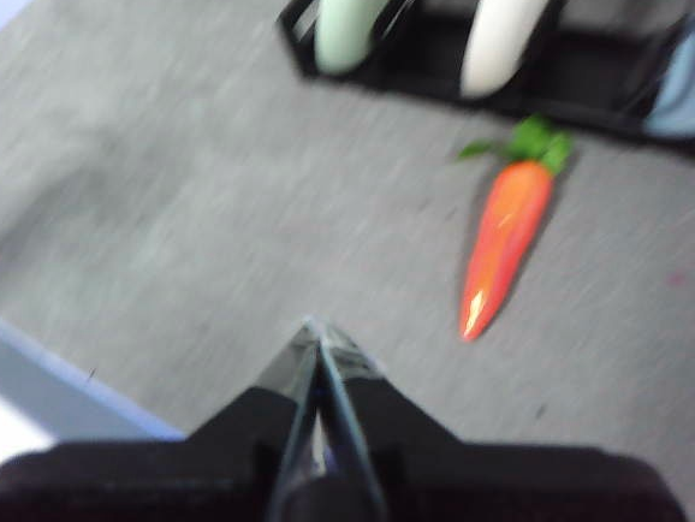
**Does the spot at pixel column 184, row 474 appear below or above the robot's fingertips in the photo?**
below

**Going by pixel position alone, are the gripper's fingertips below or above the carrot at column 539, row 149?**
below

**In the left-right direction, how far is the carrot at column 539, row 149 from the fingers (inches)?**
7 in right

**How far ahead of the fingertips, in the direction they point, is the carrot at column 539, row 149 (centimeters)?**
30 cm

